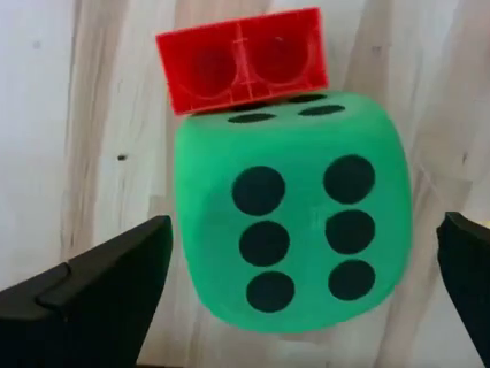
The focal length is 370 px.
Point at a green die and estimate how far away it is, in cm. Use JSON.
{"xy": [289, 221], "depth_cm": 10.9}
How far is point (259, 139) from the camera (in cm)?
10.6
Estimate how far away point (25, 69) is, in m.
0.171
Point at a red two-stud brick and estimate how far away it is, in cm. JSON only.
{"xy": [240, 58], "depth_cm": 14.3}
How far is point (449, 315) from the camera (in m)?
0.242
